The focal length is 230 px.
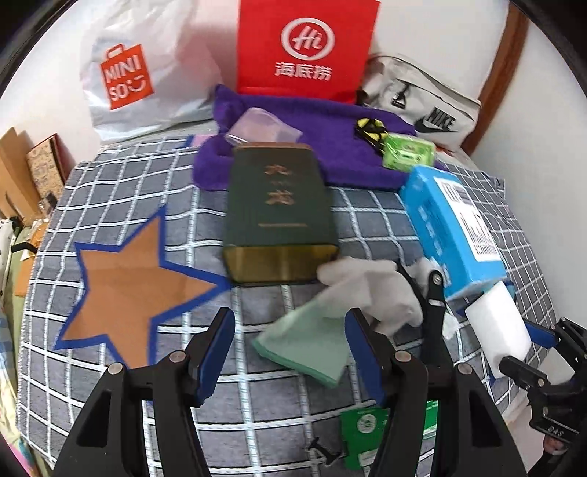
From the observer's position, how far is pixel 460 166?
0.386 meters

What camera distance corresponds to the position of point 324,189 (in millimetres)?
170

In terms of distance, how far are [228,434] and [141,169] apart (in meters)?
0.319

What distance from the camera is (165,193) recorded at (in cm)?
22.5

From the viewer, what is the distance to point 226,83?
1.026 ft

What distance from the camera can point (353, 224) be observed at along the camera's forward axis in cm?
23.5

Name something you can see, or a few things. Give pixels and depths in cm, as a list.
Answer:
- green packet [363, 433]: 12.8 cm
- crumpled white cloth [371, 290]: 14.8 cm
- folded green cloth [312, 343]: 16.4 cm
- dark green tin box [279, 209]: 15.0 cm
- blue tissue pack [455, 228]: 18.1 cm
- purple towel [323, 147]: 30.1 cm

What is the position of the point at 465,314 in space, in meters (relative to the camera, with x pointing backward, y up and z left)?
(-0.192, -0.068, -0.200)

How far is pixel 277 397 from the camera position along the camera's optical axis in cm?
14.0

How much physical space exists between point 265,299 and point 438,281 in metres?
0.160

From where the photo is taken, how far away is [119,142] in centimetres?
26.5

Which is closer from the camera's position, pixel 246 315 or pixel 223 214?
pixel 246 315

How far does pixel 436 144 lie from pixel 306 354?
539 mm

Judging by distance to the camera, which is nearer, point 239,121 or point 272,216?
point 272,216

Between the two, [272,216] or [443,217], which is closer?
[272,216]

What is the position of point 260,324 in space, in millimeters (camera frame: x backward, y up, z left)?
(-170, -54, 23)

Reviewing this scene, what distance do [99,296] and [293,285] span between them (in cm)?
18.7

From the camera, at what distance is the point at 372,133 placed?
0.328 metres
